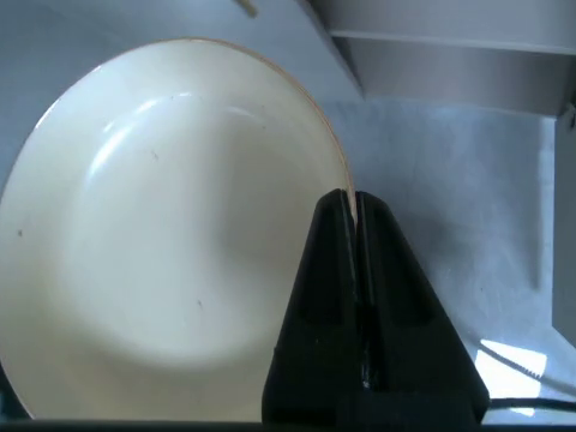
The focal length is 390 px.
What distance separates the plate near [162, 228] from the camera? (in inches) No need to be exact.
8 inches

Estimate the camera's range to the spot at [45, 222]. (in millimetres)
193 millimetres

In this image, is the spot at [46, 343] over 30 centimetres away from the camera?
nope

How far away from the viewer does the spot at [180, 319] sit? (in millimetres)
187 millimetres

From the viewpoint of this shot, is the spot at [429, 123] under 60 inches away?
yep

